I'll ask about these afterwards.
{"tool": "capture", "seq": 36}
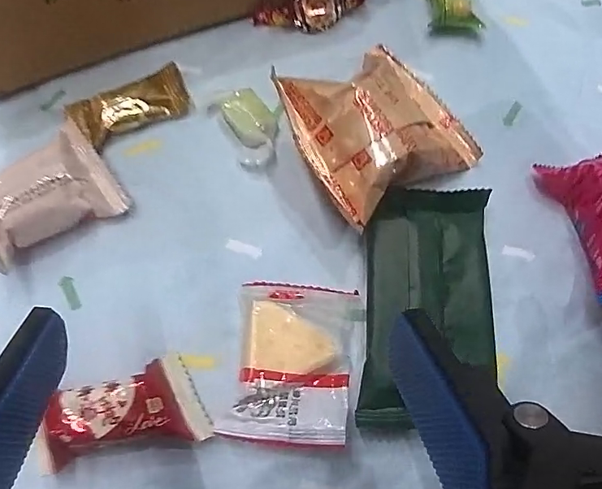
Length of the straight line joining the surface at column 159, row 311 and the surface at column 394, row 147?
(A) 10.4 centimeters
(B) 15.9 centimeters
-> A
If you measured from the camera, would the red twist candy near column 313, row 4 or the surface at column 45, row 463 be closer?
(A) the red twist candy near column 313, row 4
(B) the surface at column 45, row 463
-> B
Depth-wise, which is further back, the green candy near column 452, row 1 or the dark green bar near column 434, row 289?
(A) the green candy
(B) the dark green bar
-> A
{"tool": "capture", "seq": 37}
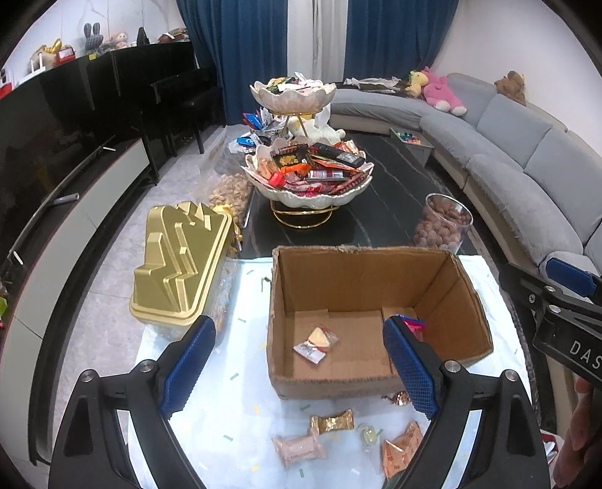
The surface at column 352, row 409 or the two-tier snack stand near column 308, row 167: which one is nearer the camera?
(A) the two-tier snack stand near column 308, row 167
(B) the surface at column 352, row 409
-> B
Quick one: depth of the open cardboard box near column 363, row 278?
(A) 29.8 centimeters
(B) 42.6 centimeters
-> A
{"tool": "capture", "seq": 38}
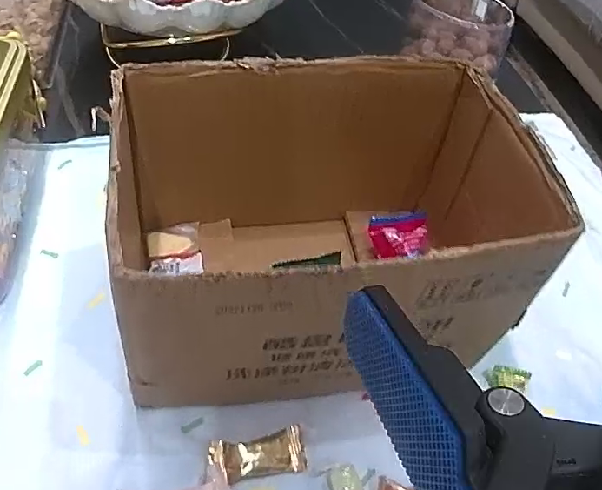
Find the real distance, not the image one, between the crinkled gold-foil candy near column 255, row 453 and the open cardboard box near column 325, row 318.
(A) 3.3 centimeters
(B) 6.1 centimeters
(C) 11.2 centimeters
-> C
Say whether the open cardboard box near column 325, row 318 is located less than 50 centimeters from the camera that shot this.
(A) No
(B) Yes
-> B
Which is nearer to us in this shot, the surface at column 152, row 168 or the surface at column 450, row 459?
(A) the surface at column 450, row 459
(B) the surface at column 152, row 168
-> A
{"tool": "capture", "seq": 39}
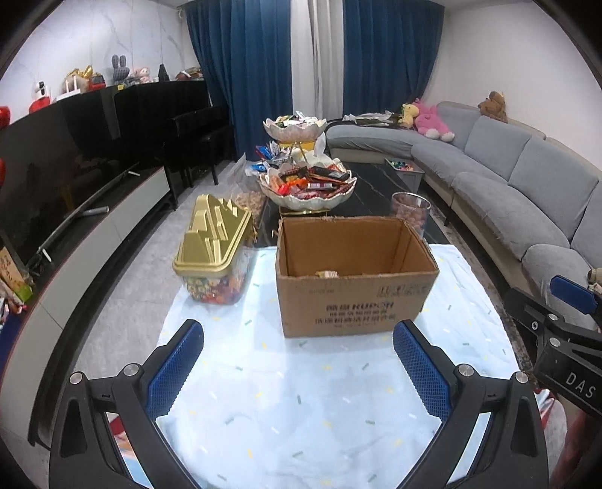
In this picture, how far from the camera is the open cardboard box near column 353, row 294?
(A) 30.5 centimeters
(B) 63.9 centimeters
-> A
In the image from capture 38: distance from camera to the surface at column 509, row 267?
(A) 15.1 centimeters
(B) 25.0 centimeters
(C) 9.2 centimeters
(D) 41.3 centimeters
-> B
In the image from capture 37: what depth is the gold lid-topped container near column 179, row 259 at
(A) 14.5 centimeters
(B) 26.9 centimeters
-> B
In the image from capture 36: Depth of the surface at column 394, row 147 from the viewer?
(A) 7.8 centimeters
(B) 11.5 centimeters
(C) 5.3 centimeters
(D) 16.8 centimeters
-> D
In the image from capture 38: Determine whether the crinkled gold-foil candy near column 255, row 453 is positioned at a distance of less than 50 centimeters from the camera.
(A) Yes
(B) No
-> A
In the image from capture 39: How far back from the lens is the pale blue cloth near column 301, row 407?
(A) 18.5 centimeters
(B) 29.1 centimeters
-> B
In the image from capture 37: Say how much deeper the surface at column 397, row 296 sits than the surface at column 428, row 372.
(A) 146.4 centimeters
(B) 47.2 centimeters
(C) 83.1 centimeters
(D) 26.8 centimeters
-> D
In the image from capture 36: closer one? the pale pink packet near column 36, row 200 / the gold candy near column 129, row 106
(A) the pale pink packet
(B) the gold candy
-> A
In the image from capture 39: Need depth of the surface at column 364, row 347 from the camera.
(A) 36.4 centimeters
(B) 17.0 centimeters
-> A
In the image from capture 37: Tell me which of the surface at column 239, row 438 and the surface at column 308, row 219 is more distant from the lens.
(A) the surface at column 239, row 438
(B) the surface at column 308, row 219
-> B
